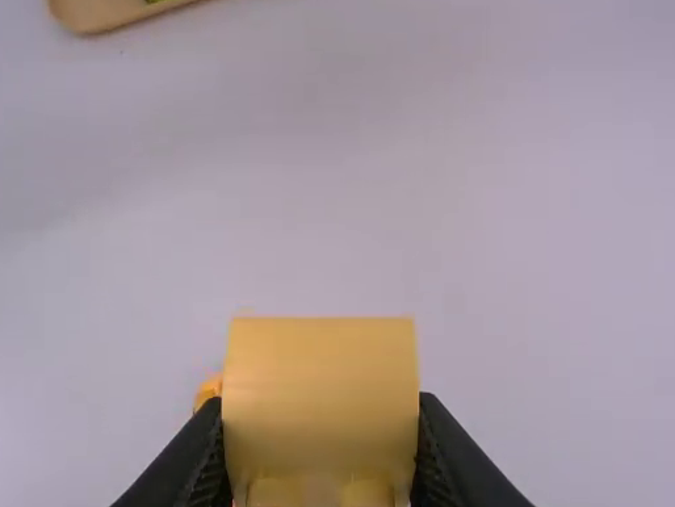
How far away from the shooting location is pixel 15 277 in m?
0.343

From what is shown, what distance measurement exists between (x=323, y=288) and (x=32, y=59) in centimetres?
29.6

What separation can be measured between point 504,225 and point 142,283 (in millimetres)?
242

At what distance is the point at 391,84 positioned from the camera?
0.371m

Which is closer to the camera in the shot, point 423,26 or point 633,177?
point 633,177

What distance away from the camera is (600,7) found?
38.2cm

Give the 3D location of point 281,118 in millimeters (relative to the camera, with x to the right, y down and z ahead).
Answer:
(-40, -97, 367)

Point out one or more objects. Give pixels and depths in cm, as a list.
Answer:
- yellow block (322, 368): 8.4 cm

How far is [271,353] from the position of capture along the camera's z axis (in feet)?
0.279

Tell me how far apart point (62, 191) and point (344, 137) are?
0.673 feet

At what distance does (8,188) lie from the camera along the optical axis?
361 mm

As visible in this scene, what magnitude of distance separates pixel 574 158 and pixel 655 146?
0.056 m

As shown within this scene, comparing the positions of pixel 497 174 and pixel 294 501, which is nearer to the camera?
pixel 294 501

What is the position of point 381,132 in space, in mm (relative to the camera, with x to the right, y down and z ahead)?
(31, -86, 361)

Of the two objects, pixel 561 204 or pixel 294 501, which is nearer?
pixel 294 501

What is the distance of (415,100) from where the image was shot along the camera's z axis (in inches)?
14.45

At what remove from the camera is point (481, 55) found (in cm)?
37.5

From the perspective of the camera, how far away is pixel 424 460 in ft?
0.261
